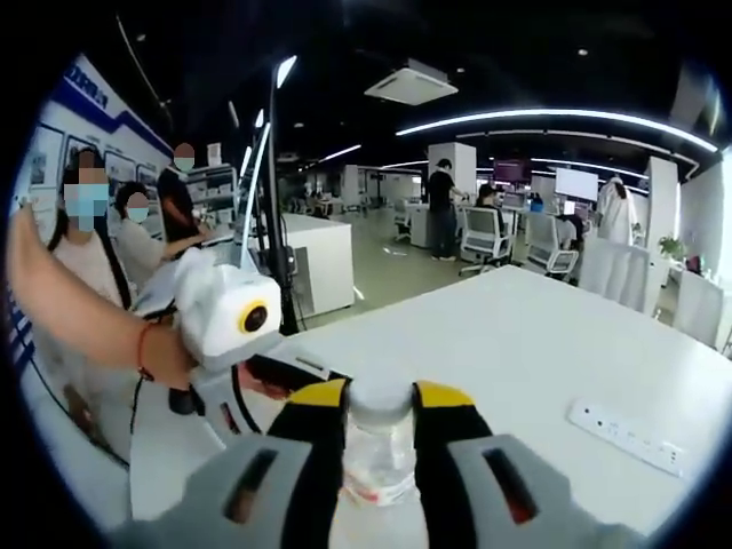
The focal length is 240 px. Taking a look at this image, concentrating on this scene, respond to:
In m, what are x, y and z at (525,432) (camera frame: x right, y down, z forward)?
(0.190, 0.199, 0.214)

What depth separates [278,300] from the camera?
165 millimetres

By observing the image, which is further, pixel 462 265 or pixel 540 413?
pixel 462 265

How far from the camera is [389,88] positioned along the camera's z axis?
93.83 inches

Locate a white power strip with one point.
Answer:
[628, 438]

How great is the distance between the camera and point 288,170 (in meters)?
4.765

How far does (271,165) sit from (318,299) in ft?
5.294

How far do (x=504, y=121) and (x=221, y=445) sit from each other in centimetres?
561.7

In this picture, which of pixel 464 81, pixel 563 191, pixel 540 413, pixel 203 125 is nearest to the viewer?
pixel 540 413

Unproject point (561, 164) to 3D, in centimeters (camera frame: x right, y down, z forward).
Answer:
(417.7, -257.8, 378.8)

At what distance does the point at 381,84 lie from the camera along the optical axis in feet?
7.415

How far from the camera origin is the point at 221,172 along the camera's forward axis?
3515mm

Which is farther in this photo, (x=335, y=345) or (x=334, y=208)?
(x=334, y=208)

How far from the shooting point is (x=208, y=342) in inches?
4.75

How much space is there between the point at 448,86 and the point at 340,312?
2950mm

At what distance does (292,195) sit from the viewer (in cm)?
492.7

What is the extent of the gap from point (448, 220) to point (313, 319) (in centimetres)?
242.5

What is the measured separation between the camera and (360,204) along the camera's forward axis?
5.299 metres
